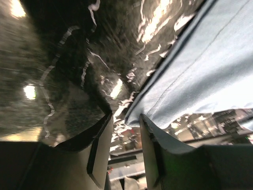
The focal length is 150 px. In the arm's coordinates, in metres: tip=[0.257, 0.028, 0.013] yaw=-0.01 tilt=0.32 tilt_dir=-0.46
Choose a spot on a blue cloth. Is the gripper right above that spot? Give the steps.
Blue cloth: at (190, 67)
Spot straight below the gripper: (124, 113)
Offset right in the image: about 0.046 m
Offset up in the image: about 0.056 m
Image right, in the arm's axes = (cos(yaw), sin(yaw)) = (cos(-0.01), sin(-0.01)) = (1.000, -0.010)
Image up, in the arm's axes = (-sin(yaw), cos(yaw)) = (0.010, 1.000)
Move = offset right * image right + offset up * image up = 0.046 * (1.000, -0.010) + 0.056 * (0.010, 1.000) = (0.047, 0.056) m
New position = tip + move = (0.257, 0.028) + (0.047, 0.056) = (0.304, 0.084) m
Length of the move = sqrt(0.047^2 + 0.056^2) = 0.073 m
Lined up (within 0.02 m)? 0.073 >= 0.02, so no
